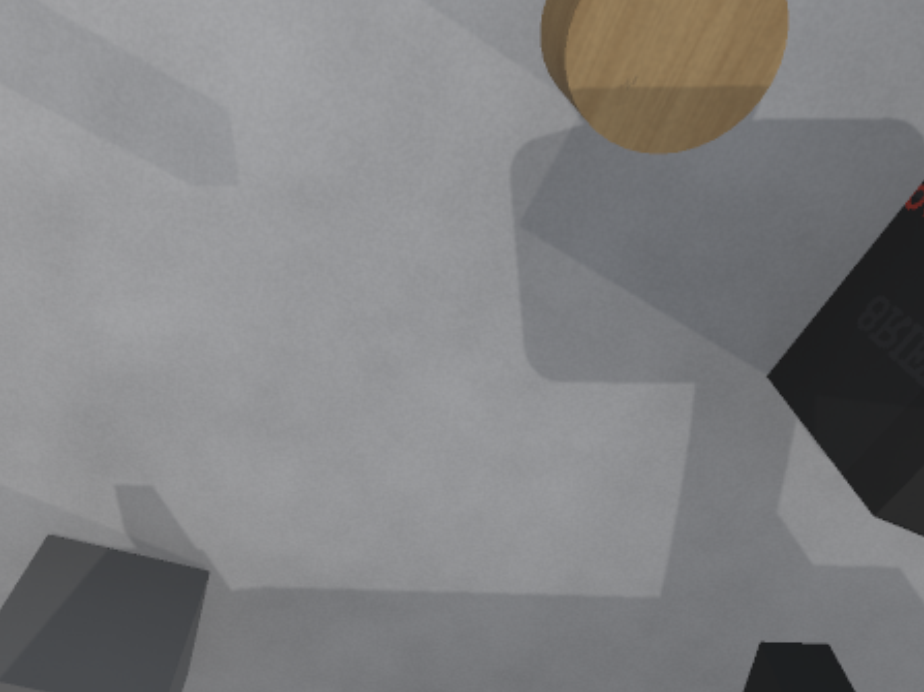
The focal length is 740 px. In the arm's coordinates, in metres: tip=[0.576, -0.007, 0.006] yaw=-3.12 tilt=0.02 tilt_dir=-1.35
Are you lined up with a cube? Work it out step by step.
Cube: at (79, 678)
Spot straight below the gripper: (342, 387)
Gap right in the picture ≈ -0.048 m
Gap up in the picture ≈ -0.044 m
Picture right, in the arm's axes = (cos(yaw), sin(yaw)) = (cos(-3.12), sin(-3.12)) = (-1.000, -0.022)
Picture up, in the arm's axes = (-sin(yaw), cos(yaw)) = (0.022, -1.000)
Move = gap right * picture right + gap up * picture up = -0.048 * (-1.000, -0.022) + (-0.044) * (0.022, -1.000) = (0.047, 0.045) m
New position = tip + move = (0.576, -0.007) + (0.047, 0.045) = (0.623, 0.038) m
Distance to move = sqrt(0.047^2 + 0.045^2) = 0.065 m
Lined up (within 0.02 m)? 0.065 >= 0.02, so no
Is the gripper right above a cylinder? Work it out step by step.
Cylinder: at (664, 34)
Spot straight below the gripper: (342, 387)
Gap right in the picture ≈ 0.043 m
Gap up in the picture ≈ 0.066 m
Picture right, in the arm's axes = (cos(yaw), sin(yaw)) = (cos(-3.12), sin(-3.12)) = (-1.000, -0.022)
Picture up, in the arm's axes = (-sin(yaw), cos(yaw)) = (0.022, -1.000)
Move = gap right * picture right + gap up * picture up = 0.043 * (-1.000, -0.022) + 0.066 * (0.022, -1.000) = (-0.042, -0.067) m
New position = tip + move = (0.576, -0.007) + (-0.042, -0.067) = (0.534, -0.074) m
Distance to move = sqrt((-0.042)^2 + (-0.067)^2) = 0.079 m
Lined up (within 0.02 m)? 0.079 >= 0.02, so no
